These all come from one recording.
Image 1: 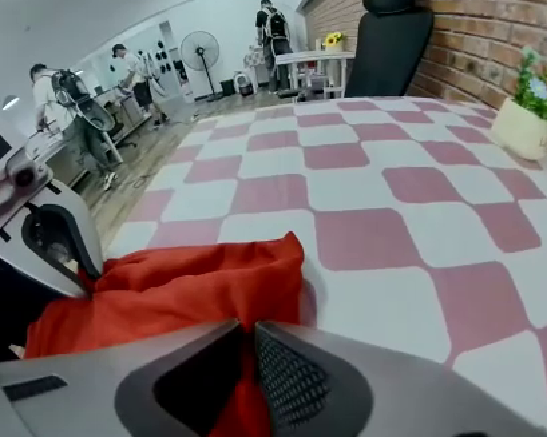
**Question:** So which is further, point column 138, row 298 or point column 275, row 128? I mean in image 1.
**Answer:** point column 275, row 128

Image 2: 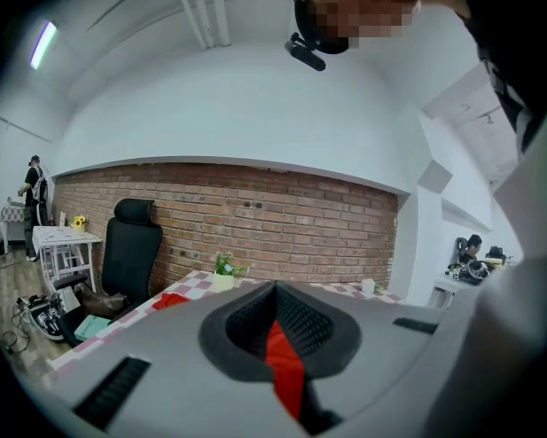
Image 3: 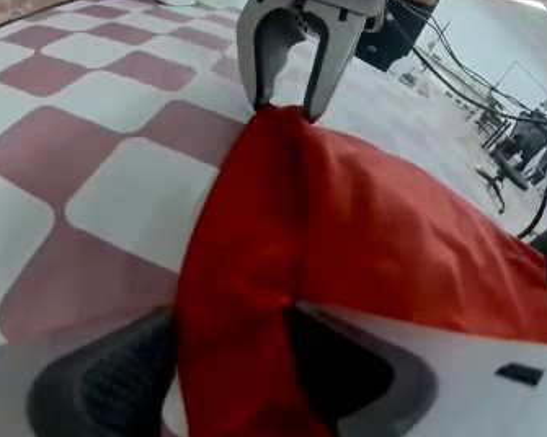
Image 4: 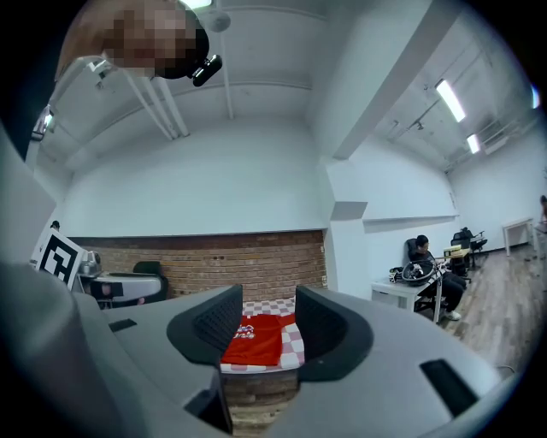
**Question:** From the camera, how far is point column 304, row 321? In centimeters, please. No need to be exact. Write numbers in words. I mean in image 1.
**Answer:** thirteen centimetres

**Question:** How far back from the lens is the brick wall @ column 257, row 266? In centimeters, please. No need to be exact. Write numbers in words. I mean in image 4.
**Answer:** one hundred twenty-two centimetres

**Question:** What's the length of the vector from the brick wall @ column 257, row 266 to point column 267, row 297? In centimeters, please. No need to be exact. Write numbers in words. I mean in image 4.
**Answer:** thirty-two centimetres

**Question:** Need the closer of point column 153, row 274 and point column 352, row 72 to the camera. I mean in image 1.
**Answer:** point column 153, row 274

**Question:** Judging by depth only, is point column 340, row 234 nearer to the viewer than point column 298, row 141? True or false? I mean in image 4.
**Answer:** true

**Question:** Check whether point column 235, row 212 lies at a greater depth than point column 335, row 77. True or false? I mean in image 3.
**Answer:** false

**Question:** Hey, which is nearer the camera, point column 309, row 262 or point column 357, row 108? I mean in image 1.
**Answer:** point column 309, row 262

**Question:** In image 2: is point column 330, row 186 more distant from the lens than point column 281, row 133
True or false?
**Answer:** true

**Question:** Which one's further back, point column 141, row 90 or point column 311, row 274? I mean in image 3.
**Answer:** point column 141, row 90

